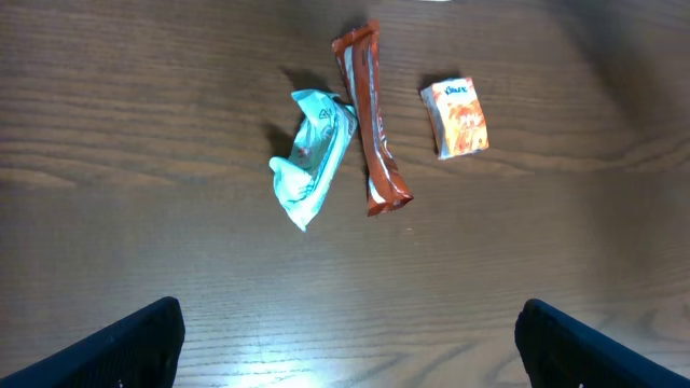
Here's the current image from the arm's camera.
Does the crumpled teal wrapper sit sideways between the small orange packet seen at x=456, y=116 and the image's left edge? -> Yes.
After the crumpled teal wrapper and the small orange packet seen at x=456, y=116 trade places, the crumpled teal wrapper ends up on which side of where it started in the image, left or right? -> Right.
